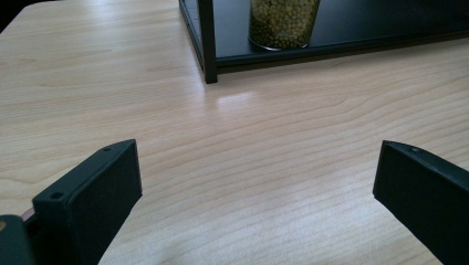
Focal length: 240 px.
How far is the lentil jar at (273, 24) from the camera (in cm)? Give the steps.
Physical span ≈ 5.8 cm
Endpoints: (250, 24), (313, 24)
Span in pixels = 313 - 250 = 63 px
Distance = focal length × physical span / span in pixels = 240 × 5.8 / 63 = 22.1 cm
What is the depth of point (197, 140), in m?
0.161
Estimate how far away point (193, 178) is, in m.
0.141
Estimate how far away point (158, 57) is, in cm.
23.7
